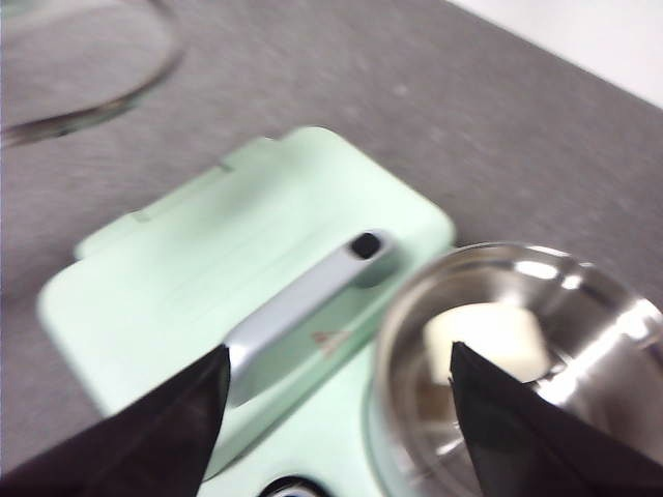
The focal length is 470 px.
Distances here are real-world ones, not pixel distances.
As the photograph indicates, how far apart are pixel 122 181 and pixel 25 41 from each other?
0.306 metres

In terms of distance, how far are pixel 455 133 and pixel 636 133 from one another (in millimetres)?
203

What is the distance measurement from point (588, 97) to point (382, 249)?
16.78 inches

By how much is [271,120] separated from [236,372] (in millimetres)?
354

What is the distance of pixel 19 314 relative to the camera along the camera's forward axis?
38.6cm

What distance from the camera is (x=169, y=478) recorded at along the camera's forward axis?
8.8cm

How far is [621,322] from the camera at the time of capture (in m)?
0.248

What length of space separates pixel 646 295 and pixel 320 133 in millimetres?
313

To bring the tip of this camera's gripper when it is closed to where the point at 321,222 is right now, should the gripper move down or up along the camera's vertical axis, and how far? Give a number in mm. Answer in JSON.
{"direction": "up", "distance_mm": 47}

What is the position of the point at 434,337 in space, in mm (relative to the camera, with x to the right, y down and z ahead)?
(53, 50, 260)

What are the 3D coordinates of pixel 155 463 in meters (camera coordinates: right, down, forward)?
(-0.032, 0.038, 0.083)

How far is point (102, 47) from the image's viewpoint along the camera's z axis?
1.960 ft

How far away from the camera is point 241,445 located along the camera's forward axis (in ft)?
0.878

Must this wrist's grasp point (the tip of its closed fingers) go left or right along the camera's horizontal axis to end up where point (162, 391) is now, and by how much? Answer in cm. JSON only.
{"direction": "left", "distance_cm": 3.7}

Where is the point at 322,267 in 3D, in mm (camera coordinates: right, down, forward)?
(-10, 12, 267)

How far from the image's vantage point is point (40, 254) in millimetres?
420

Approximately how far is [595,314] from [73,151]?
0.500 m

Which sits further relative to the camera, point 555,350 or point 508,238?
point 508,238

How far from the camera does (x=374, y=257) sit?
27.3 centimetres

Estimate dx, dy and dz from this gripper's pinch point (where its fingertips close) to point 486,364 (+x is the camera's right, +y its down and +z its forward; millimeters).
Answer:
(32, -3, -17)

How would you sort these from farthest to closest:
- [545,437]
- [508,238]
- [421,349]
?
[508,238] > [421,349] > [545,437]

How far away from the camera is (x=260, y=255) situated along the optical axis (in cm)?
31.4

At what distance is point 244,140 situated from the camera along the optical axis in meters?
0.508

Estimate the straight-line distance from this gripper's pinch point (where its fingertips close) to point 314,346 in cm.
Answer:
16.1

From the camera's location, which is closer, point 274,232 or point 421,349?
point 421,349

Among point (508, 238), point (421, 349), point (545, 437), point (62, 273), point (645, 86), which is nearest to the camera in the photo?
point (545, 437)

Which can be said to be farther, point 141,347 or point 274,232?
point 274,232
